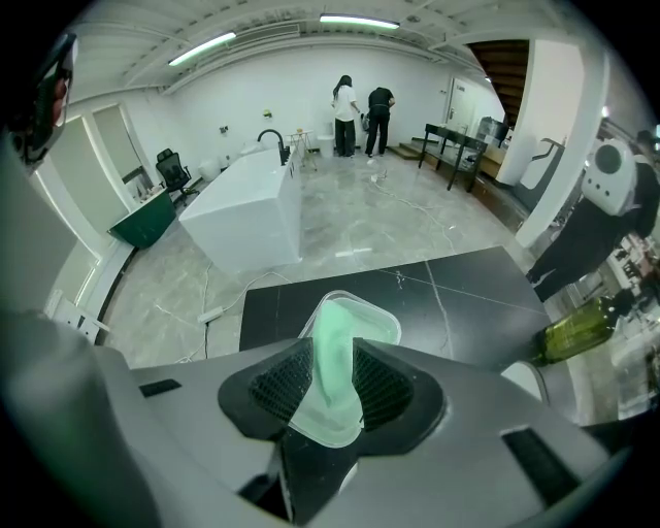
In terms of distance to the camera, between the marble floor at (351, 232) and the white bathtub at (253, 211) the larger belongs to the marble floor.
